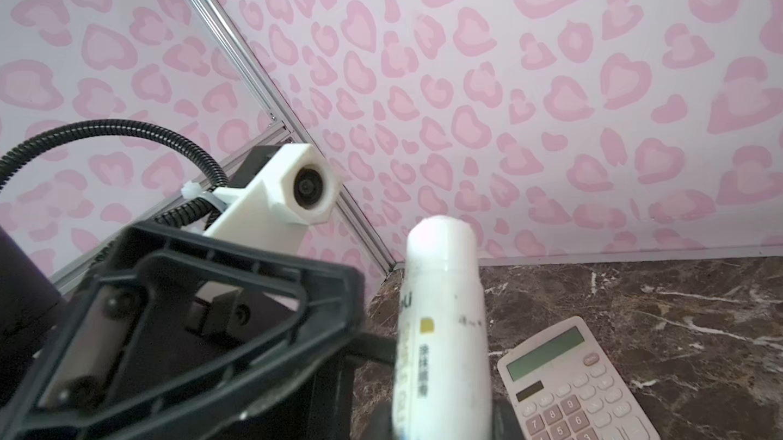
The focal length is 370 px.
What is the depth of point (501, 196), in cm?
63.4
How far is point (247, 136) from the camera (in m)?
0.757
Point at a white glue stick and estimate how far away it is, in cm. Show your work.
Pixel: (442, 383)
Opposite edges: (396, 363), (488, 363)
Size in the image = 488 − 396 = 92 px
True size ≈ 2.3 cm
Depth = focal length × true size ÷ size in the image = 370 × 2.3 ÷ 92 = 9.2 cm
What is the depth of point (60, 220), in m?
0.546
